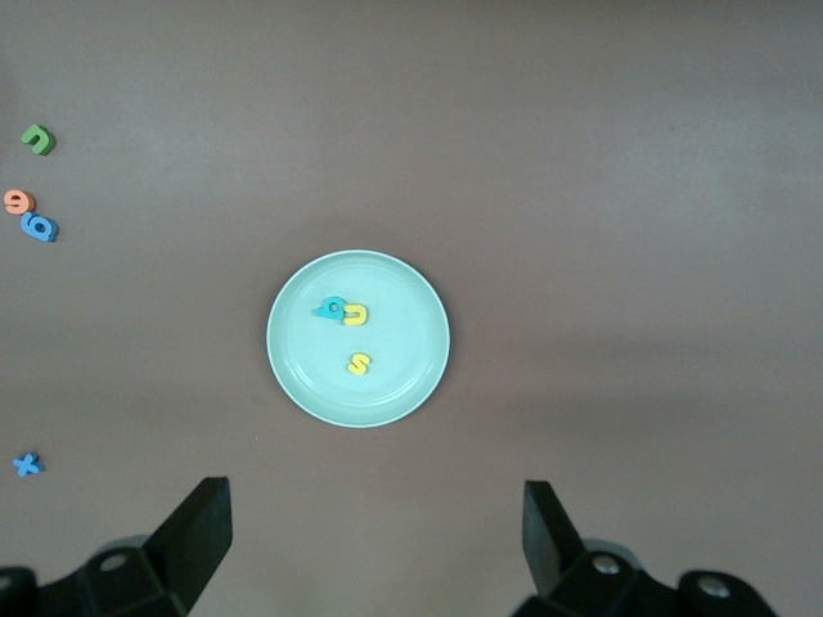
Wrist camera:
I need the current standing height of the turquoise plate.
2.0 cm
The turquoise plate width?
19.9 cm
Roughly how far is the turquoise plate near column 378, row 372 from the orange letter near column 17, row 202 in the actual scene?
42.9 cm
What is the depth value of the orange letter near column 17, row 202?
52.8 cm
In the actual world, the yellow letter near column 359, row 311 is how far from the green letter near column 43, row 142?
37.6 cm
